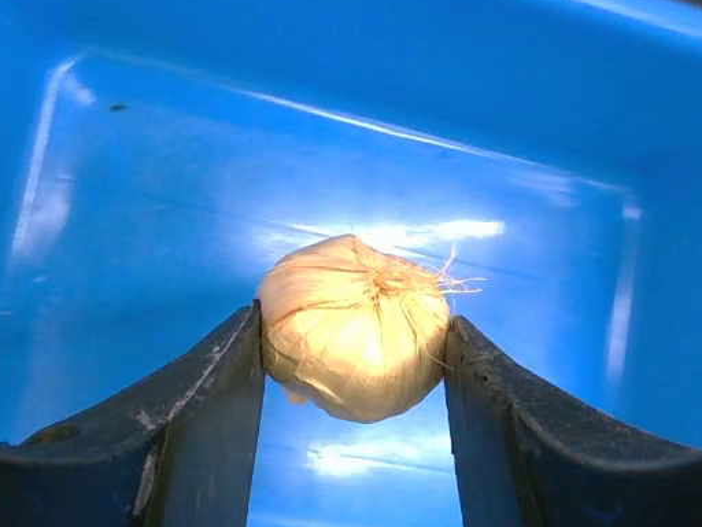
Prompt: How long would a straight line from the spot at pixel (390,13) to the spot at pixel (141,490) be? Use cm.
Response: ~20.3cm.

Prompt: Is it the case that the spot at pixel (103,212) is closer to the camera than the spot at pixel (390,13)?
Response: No.

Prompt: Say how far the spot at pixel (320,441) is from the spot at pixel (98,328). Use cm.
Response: ~12.2cm.

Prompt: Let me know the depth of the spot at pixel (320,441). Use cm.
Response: ~30.3cm.

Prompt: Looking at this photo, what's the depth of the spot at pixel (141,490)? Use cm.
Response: ~6.7cm.

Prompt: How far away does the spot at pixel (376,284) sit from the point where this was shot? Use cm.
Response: ~13.6cm.

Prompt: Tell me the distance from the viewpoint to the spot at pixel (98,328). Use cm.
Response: ~28.3cm.

